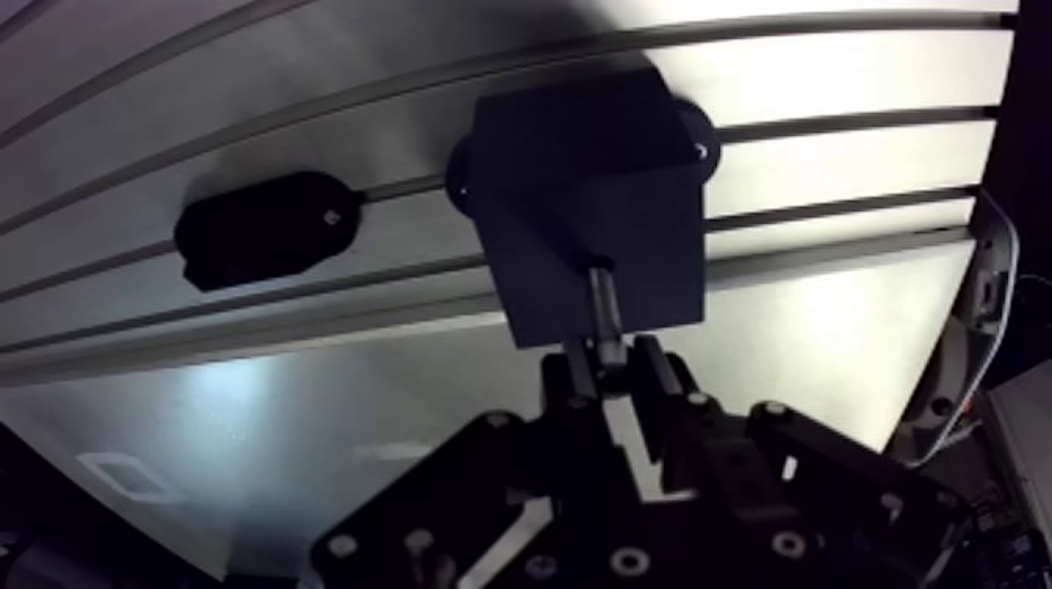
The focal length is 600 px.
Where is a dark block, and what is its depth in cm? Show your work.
Pixel: (589, 176)
Endpoints: (478, 227), (700, 190)
Size in pixels = √((700 − 478)² + (227 − 190)²) = 225 px
Actual size ≈ 7.3 cm
Depth = focal length × actual size / size in pixels = 600 × 7.3 / 225 = 19.5 cm
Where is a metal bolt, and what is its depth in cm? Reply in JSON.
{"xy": [630, 560], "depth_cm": 8.0}
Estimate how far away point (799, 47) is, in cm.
20.8
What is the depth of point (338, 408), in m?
0.379
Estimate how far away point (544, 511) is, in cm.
47.3
